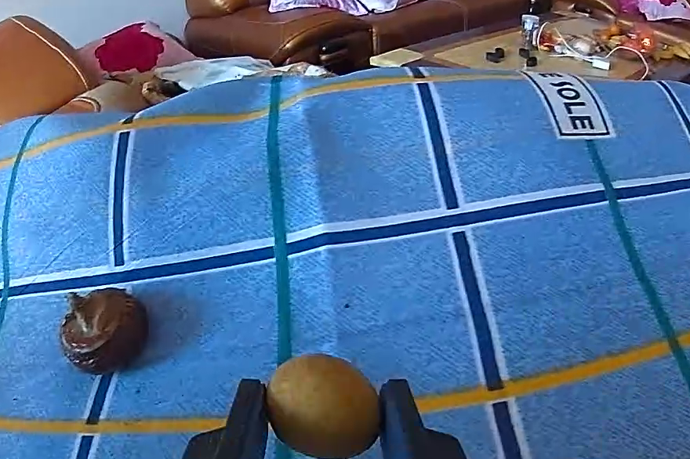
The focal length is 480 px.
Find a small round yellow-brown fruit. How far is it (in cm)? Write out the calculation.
Pixel: (321, 406)
Endpoints: (267, 407), (379, 407)
Size in the image = 379 - 267 = 112 px
True size ≈ 2.6 cm
Depth = focal length * true size / size in the image = 480 * 2.6 / 112 = 11.1 cm
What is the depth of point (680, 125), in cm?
20.3
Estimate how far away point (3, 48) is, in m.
0.976
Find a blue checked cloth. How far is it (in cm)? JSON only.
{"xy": [471, 279], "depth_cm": 19.1}
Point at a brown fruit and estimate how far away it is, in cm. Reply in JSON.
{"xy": [105, 330], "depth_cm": 18.3}
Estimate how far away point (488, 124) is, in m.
0.211
